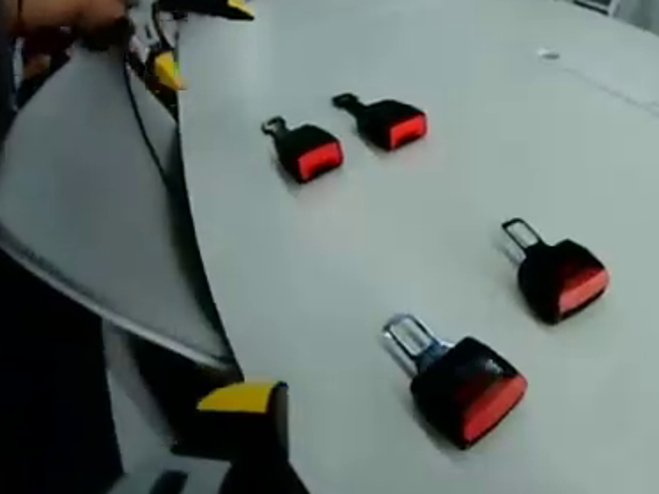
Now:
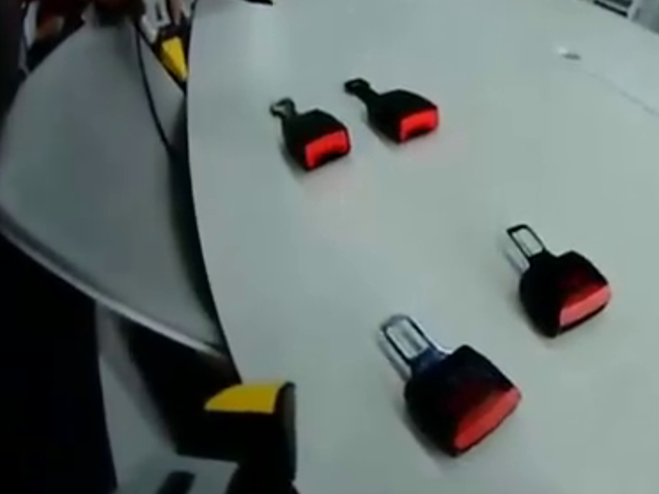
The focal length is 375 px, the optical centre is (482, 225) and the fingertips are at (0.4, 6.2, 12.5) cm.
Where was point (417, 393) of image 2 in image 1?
[423, 389]
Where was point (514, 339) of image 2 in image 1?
[515, 328]
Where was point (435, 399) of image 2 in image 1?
[441, 393]
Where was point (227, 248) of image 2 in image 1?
[229, 263]
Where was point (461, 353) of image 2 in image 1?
[464, 345]
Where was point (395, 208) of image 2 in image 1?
[390, 212]
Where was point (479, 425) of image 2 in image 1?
[486, 416]
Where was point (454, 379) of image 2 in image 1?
[459, 372]
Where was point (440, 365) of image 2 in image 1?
[444, 359]
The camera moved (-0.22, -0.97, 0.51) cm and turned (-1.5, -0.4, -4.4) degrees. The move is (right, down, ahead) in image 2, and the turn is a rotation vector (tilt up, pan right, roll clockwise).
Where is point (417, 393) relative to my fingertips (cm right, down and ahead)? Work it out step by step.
In image 1: (423, 389)
Lens distortion: too large to triangulate
Depth by eye ~ 18.0 cm
Right of the camera ~ -3.4 cm
Down from the camera ~ 8.8 cm
Offset = (right, down, depth) - fingertips = (-3.4, 8.8, 18.0) - (0.4, 6.2, 12.5) = (-3.8, 2.6, 5.5) cm
Between the fingers? no
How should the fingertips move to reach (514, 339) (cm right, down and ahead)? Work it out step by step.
In image 1: (515, 328)
Lens distortion: small
With the camera's turn undone = (515, 328) rotated by (1.5, 0.4, 4.4) degrees = (510, 320)
Disparity in y = 320 - 339 = -19 px
Pixels from centre = 320 - 225 = 95 px
Depth = (focal length * move down - pixels from centre * move ahead) / disparity = (375 * (-0.97) - 95 * 0.51) / (-19) = (-363.75 - 48.45) / (-19) = -412.2 / (-19) = 21.7 cm
Right of the camera ~ 1.9 cm
Down from the camera ~ 6.8 cm
Offset = (right, down, depth) - fingertips = (1.9, 6.8, 21.7) - (0.4, 6.2, 12.5) = (1.5, 0.6, 9.2) cm
Between the fingers? no
